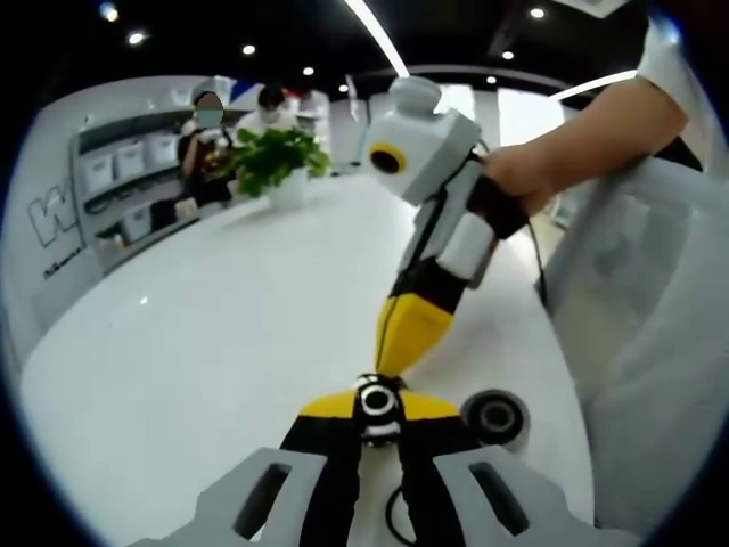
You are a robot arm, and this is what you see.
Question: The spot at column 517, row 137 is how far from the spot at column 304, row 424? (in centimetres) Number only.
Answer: 547.0

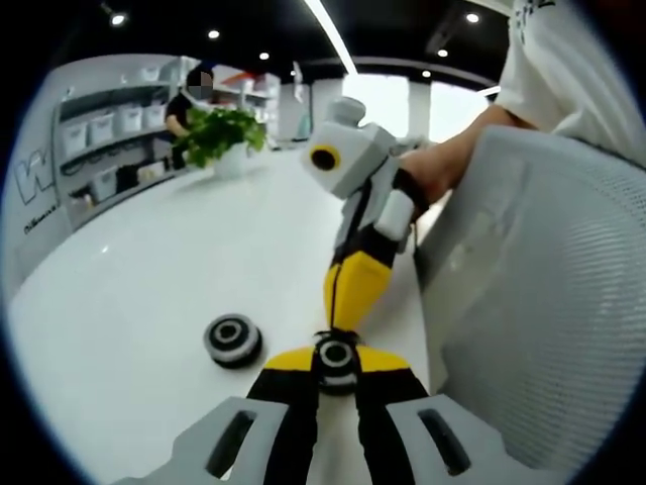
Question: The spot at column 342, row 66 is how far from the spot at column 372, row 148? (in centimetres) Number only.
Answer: 541.3

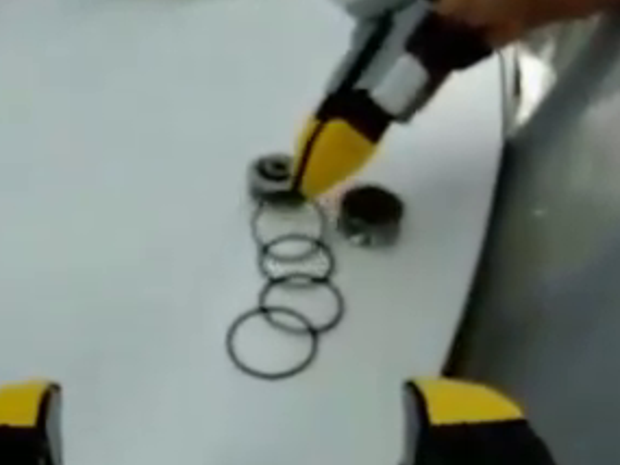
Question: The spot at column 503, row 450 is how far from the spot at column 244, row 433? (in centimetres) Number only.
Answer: 13.5

